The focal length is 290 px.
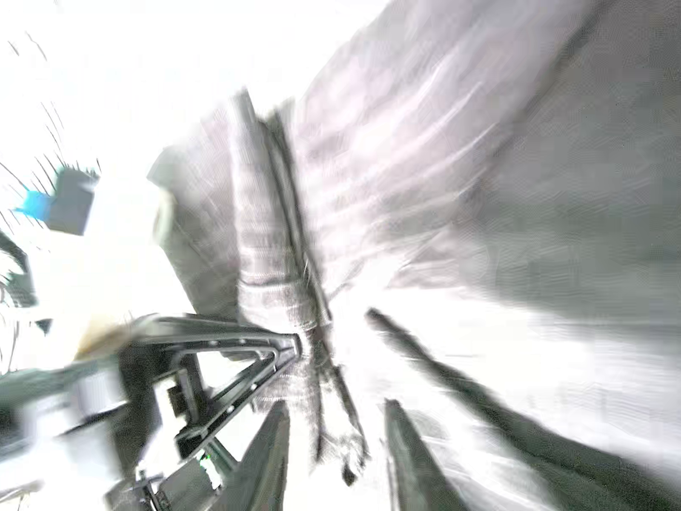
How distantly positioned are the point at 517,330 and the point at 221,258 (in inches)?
6.31

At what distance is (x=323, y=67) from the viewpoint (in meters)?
0.154

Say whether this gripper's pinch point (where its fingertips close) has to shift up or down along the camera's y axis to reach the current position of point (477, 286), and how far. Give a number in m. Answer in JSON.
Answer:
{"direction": "up", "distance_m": 0.036}

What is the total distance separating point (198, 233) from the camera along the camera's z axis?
0.170 m

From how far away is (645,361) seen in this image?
0.103 metres

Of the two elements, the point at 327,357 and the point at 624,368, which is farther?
the point at 327,357

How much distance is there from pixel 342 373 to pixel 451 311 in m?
0.088

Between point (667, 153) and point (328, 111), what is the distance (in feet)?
0.438

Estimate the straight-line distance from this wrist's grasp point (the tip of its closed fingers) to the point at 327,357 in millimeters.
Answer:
105

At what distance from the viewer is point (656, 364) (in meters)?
0.102

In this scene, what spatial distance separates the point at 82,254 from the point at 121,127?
0.315 metres

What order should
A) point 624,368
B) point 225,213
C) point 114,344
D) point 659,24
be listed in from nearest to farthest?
1. point 659,24
2. point 624,368
3. point 114,344
4. point 225,213

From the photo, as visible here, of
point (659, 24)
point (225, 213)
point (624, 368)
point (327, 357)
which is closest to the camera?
point (659, 24)

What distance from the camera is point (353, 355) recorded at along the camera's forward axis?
18.3 cm

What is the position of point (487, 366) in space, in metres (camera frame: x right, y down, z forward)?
(0.069, 0.048, 0.137)

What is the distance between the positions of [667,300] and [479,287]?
2.24 inches

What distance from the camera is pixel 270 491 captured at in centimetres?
7.4

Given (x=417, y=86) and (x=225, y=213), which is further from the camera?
(x=225, y=213)

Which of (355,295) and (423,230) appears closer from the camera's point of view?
(423,230)

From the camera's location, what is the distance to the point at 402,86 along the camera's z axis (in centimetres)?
13.1

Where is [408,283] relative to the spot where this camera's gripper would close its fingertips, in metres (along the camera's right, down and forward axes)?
(0.039, -0.036, 0.057)

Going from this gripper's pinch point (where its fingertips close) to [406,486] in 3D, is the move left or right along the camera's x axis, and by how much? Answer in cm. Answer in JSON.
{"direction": "right", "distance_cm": 1.8}

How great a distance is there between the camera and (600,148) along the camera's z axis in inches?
3.88

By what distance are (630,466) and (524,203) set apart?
102mm

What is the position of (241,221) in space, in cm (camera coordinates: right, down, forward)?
(-5.5, -1.8, 15.8)

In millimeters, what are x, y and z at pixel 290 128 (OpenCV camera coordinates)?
(-31, -74, 178)

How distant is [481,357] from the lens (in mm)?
138
